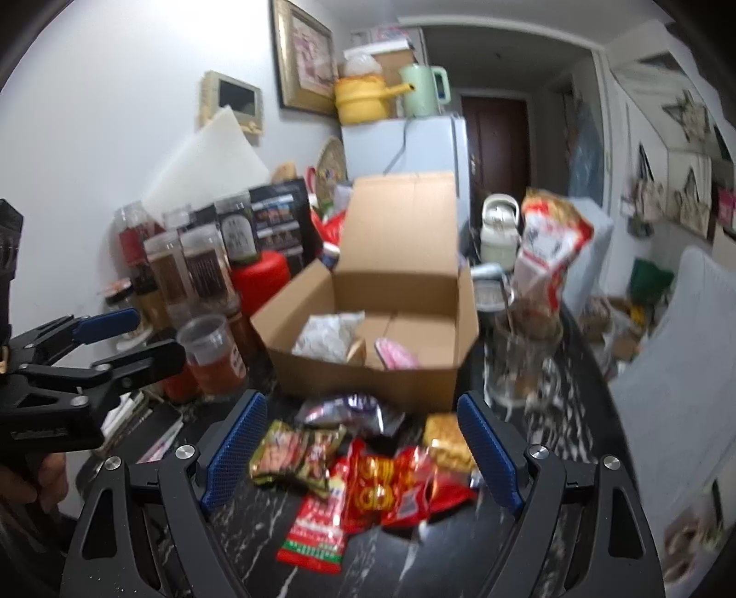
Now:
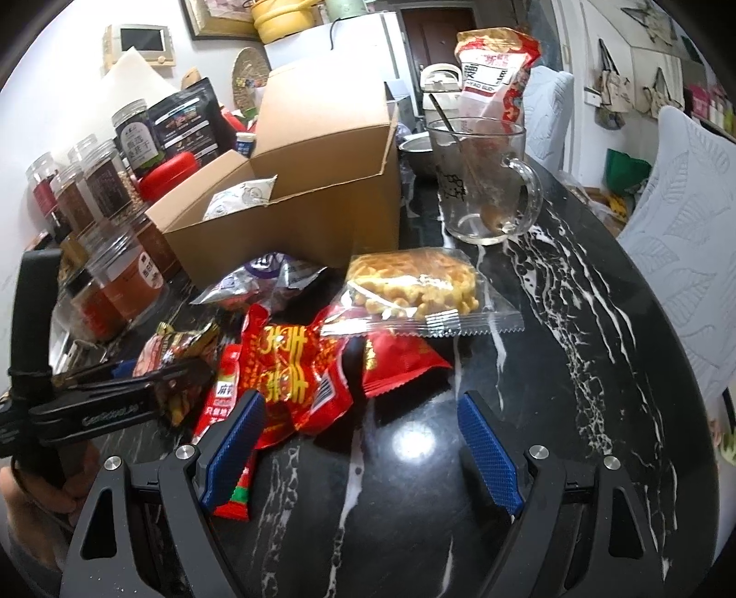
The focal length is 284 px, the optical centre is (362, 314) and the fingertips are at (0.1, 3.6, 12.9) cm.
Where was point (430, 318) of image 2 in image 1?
[473, 472]
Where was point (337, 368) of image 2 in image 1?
[422, 497]
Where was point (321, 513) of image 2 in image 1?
[388, 571]
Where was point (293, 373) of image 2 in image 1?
[386, 492]
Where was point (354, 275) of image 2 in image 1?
[432, 437]
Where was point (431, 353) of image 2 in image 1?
[468, 488]
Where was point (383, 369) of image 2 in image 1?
[442, 495]
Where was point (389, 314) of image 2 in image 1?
[451, 468]
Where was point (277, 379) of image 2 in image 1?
[376, 496]
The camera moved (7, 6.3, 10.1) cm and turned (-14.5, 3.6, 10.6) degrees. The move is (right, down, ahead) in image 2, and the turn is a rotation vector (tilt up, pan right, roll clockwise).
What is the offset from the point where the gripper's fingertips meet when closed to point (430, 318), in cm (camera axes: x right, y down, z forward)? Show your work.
In image 1: (473, 472)
Lens distortion: too large to triangulate
Depth by eye ≈ 14.4 cm
Right of the camera = (x − centre x) × depth / focal length = (430 − 362) × 14.4 / 284 = 3.4 cm
Down from the camera = (y − centre y) × depth / focal length = (318 − 314) × 14.4 / 284 = 0.2 cm
From the fingertips = (right, down, depth) − fingertips = (3.4, 0.2, 14.4) − (0.1, 3.6, 12.9) = (3.3, -3.4, 1.5) cm
If I closed now, would that point be between the fingertips? no
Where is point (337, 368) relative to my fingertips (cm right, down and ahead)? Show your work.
In image 1: (422, 497)
Lens distortion: too large to triangulate
Depth by eye ≈ 12.6 cm
Right of the camera = (x − centre x) × depth / focal length = (337 − 362) × 12.6 / 284 = -1.1 cm
Down from the camera = (y − centre y) × depth / focal length = (368 − 314) × 12.6 / 284 = 2.4 cm
From the fingertips = (right, down, depth) − fingertips = (-1.1, 2.4, 12.6) − (0.1, 3.6, 12.9) = (-1.2, -1.2, -0.3) cm
If I closed now, would that point be between the fingertips? maybe
